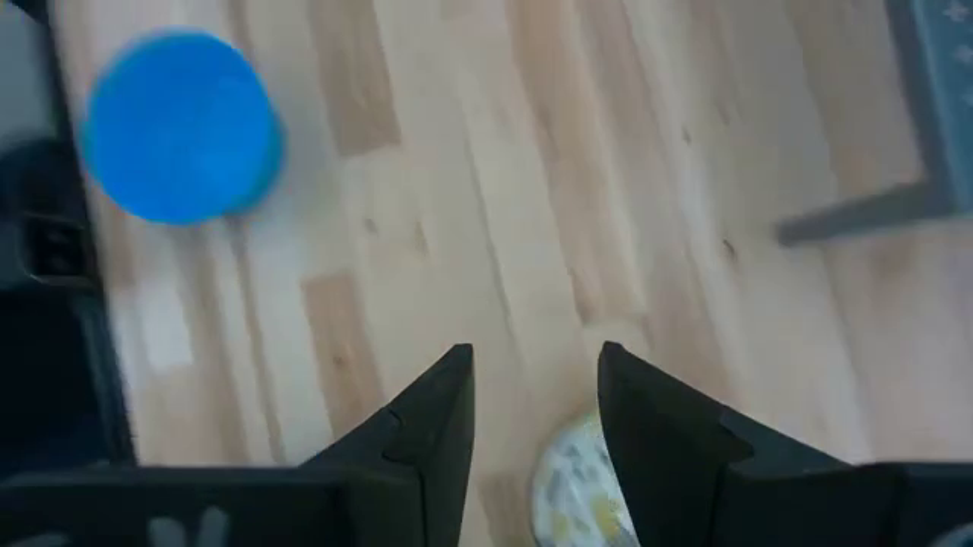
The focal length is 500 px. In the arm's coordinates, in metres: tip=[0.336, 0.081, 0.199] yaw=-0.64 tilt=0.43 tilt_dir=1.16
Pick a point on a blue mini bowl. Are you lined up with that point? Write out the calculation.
Blue mini bowl: at (180, 134)
Spot straight below the gripper: (540, 325)
Offset right in the image ≈ -0.250 m
Offset up in the image ≈ 0.132 m
Image right, in the arm's axes = (cos(yaw), sin(yaw)) = (cos(-0.64), sin(-0.64)) = (0.802, -0.597)
Image up, in the arm's axes = (-sin(yaw), cos(yaw)) = (0.597, 0.802)
Move = offset right * image right + offset up * image up = -0.250 * (0.802, -0.597) + 0.132 * (0.597, 0.802) = (-0.122, 0.255) m
Target = tip + move = (0.336, 0.081) + (-0.122, 0.255) = (0.214, 0.336) m
Distance to move = sqrt((-0.122)^2 + 0.255^2) = 0.283 m
Lined up (within 0.02 m)? 0.283 >= 0.02, so no
